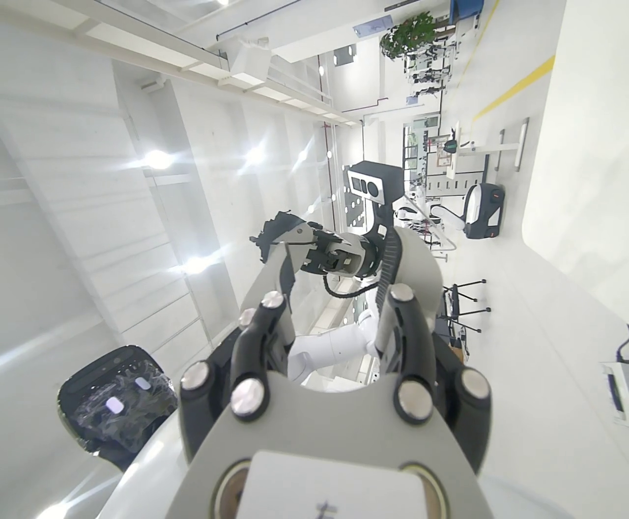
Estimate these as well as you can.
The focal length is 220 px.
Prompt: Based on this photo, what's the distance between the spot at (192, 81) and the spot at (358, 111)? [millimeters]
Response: 5314

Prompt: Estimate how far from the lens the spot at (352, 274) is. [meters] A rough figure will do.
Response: 0.33

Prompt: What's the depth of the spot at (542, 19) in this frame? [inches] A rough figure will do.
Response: 70

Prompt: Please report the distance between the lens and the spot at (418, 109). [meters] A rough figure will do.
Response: 6.78

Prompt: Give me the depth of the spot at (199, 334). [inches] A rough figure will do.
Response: 161

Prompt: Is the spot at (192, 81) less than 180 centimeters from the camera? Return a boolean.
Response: False

